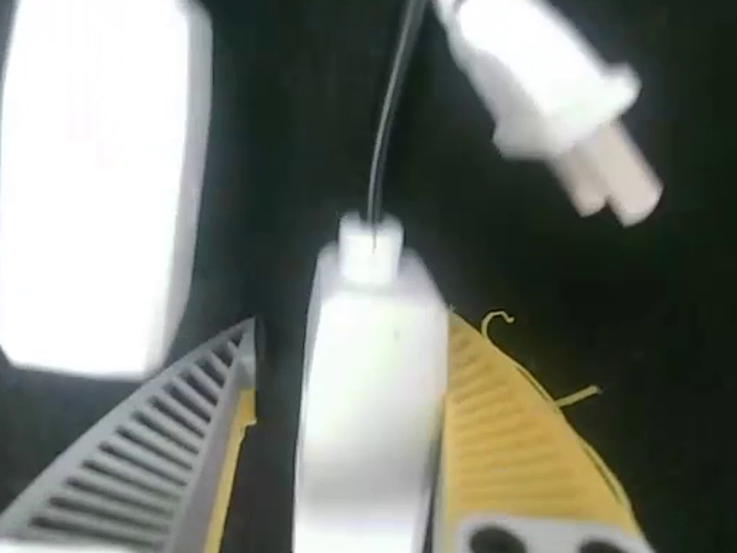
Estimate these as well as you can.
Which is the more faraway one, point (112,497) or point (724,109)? Point (724,109).
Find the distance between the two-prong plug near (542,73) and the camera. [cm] About 8.1 centimeters.
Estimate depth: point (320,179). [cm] About 10.3 centimeters.
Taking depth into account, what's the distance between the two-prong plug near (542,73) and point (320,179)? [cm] About 3.8 centimeters.
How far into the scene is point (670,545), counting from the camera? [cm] About 14.7 centimeters.
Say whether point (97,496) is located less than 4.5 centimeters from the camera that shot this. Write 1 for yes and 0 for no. 0
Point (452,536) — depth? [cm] About 7.6 centimeters.
